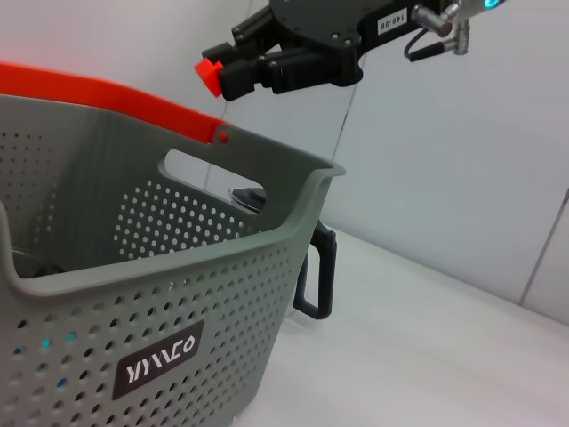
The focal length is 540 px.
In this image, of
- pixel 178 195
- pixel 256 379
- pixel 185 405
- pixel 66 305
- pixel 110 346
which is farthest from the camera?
pixel 178 195

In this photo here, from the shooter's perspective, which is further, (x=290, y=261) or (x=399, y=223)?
(x=399, y=223)

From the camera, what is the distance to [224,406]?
1.143ft

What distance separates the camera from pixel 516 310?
840 millimetres

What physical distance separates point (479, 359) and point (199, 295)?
1.506 feet

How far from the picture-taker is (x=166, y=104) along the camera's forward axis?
1.527ft

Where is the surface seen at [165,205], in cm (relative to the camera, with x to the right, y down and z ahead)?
(-9.9, -1.0, 47.4)

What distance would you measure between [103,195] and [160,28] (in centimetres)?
17.2

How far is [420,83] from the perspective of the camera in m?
0.907

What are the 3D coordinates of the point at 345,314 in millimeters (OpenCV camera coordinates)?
(78, 114, 632)

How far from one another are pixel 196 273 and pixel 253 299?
0.249 ft

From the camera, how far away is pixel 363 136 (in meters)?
0.963

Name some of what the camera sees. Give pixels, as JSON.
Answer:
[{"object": "small red block", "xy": [211, 75]}]

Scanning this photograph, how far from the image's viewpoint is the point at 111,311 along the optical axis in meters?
0.215

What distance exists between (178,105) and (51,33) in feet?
0.365

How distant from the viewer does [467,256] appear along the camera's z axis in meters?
0.901

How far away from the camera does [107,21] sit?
0.473 metres

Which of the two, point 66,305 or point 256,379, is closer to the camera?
point 66,305
